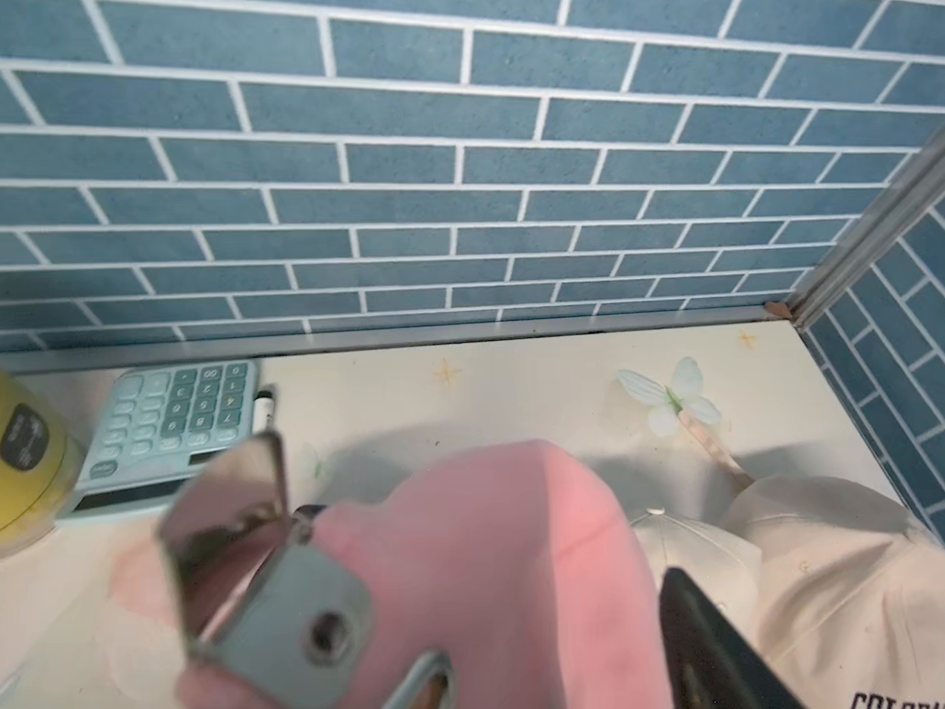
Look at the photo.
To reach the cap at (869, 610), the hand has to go right.
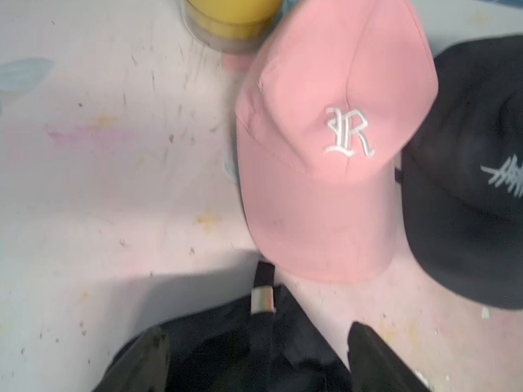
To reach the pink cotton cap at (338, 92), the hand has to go right.
